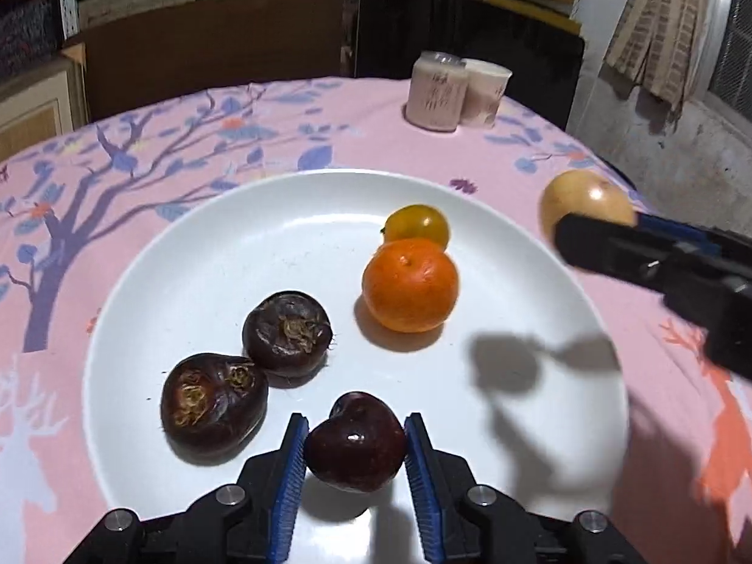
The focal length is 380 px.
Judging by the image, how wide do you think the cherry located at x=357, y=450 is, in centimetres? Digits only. 3
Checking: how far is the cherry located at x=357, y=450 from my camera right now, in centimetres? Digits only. 10
